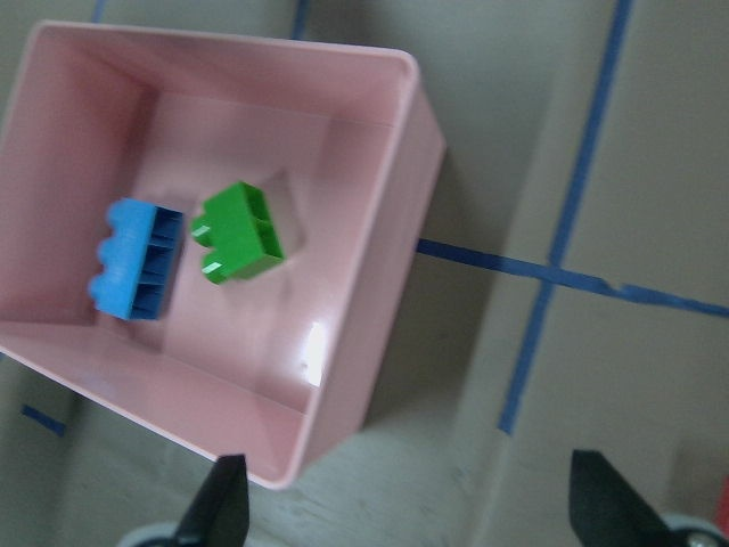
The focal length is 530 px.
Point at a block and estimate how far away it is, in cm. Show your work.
Position in the image: (138, 255)
Opposite edges: (120, 317), (150, 204)
Apparent size = √((150 - 120)² + (317 - 204)²) = 117 px
Physical size ≈ 9.2 cm
Depth = focal length × physical size / apparent size = 530 × 9.2 / 117 = 41.7 cm
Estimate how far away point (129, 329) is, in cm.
46.1
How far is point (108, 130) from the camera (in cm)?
47.7
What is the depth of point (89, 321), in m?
0.48
